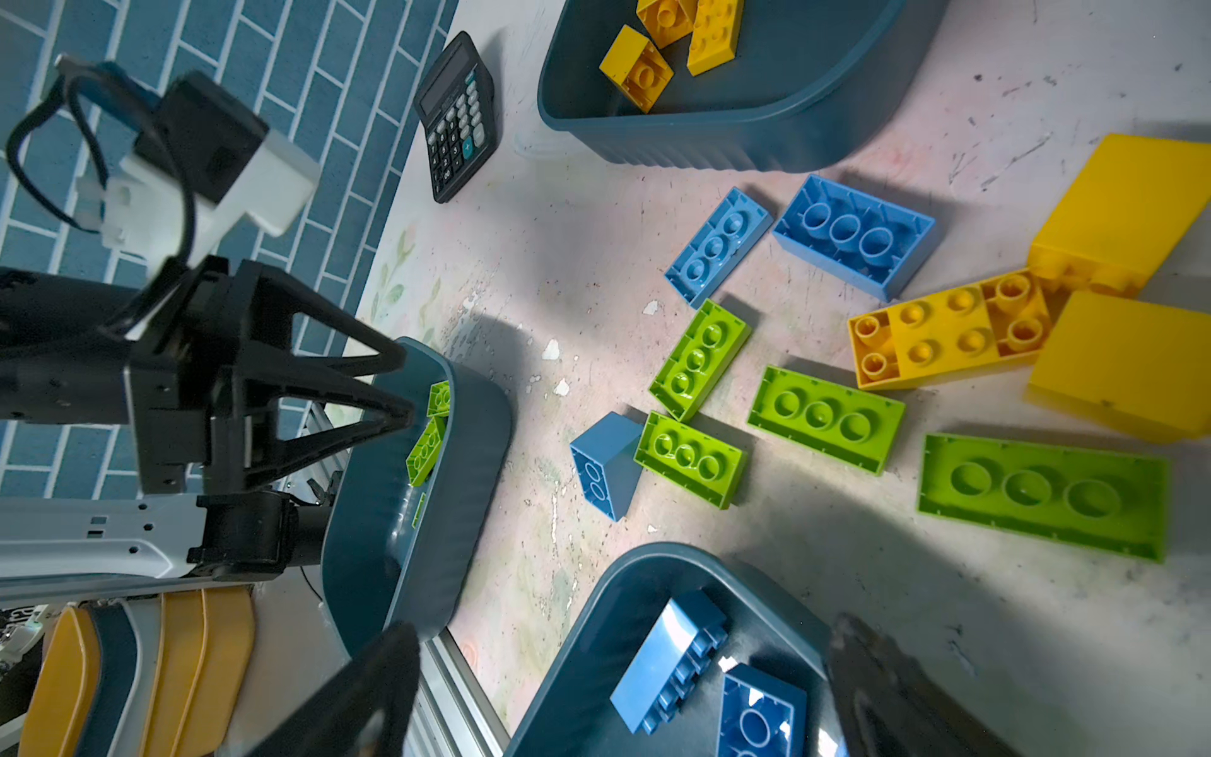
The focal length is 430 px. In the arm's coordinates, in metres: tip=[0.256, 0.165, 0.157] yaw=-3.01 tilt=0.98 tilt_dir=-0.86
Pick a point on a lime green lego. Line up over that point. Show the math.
Lime green lego: at (1087, 498)
Where the gripper would land: (750, 598)
Gap right in the image: about 0.100 m
Gap up in the image: about 0.032 m
Image right, in the arm's axes = (cos(yaw), sin(yaw)) = (cos(-3.01), sin(-3.01)) = (-0.991, -0.131)
Image up, in the arm's axes = (-sin(yaw), cos(yaw)) = (0.131, -0.991)
Move = gap right * image right + gap up * image up = 0.100 * (-0.991, -0.131) + 0.032 * (0.131, -0.991) = (-0.095, -0.045) m
New position = tip + move = (0.256, 0.165) + (-0.095, -0.045) = (0.161, 0.120) m
Distance to move = sqrt((-0.095)^2 + (-0.045)^2) = 0.105 m
Lined up to begin with (within 0.02 m)? 0.105 >= 0.02, so no
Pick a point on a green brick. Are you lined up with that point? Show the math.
Green brick: at (716, 332)
Where the gripper would land: (750, 598)
Gap right in the image: about -0.029 m
Gap up in the image: about 0.126 m
Image right, in the arm's axes = (cos(yaw), sin(yaw)) = (cos(-3.01), sin(-3.01)) = (-0.991, -0.131)
Image up, in the arm's axes = (-sin(yaw), cos(yaw)) = (0.131, -0.991)
Move = gap right * image right + gap up * image up = -0.029 * (-0.991, -0.131) + 0.126 * (0.131, -0.991) = (0.045, -0.121) m
New position = tip + move = (0.256, 0.165) + (0.045, -0.121) = (0.301, 0.044) m
Distance to move = sqrt(0.045^2 + (-0.121)^2) = 0.129 m
Lined up (within 0.02 m)? 0.129 >= 0.02, so no
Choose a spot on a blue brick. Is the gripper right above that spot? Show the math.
Blue brick: at (738, 224)
Where the gripper would land: (750, 598)
Gap right in the image: about -0.009 m
Gap up in the image: about 0.184 m
Image right, in the arm's axes = (cos(yaw), sin(yaw)) = (cos(-3.01), sin(-3.01)) = (-0.991, -0.131)
Image up, in the arm's axes = (-sin(yaw), cos(yaw)) = (0.131, -0.991)
Move = gap right * image right + gap up * image up = -0.009 * (-0.991, -0.131) + 0.184 * (0.131, -0.991) = (0.033, -0.181) m
New position = tip + move = (0.256, 0.165) + (0.033, -0.181) = (0.289, -0.016) m
Distance to move = sqrt(0.033^2 + (-0.181)^2) = 0.184 m
Lined up (within 0.02 m)? 0.184 >= 0.02, so no
